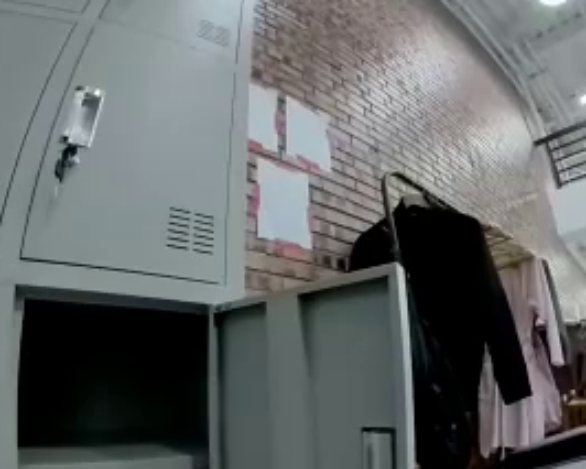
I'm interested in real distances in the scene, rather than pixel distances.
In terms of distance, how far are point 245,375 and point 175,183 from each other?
11.35 inches

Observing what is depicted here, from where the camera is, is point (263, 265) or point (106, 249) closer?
point (106, 249)

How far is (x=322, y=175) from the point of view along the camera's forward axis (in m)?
1.300

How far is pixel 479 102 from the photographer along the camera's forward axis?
292.9 cm

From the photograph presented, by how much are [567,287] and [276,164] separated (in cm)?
390.1

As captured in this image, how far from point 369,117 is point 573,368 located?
63.10 inches

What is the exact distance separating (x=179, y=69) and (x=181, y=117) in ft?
0.360

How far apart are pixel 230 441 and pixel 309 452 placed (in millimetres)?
128

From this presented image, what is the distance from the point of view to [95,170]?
421 millimetres

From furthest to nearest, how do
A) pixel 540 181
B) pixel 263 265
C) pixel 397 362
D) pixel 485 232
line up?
pixel 540 181
pixel 485 232
pixel 263 265
pixel 397 362

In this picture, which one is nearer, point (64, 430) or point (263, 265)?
point (64, 430)

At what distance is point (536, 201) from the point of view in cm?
318.6

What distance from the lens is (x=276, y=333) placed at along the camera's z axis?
36.7 centimetres

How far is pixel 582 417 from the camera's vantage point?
1.172 metres

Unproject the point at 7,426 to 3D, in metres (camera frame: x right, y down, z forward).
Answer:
(-0.307, 0.178, 0.244)

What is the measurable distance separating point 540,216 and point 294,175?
3.222 meters

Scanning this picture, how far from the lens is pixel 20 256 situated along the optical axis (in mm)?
328

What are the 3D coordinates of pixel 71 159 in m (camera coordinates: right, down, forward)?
(-0.283, -0.112, 0.403)

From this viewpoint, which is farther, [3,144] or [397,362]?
[3,144]

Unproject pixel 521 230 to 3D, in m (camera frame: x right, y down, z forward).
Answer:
(1.910, -0.137, 2.581)

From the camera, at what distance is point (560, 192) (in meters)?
3.705

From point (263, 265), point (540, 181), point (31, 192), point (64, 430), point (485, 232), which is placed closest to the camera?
point (31, 192)

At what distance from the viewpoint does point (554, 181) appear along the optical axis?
3854mm
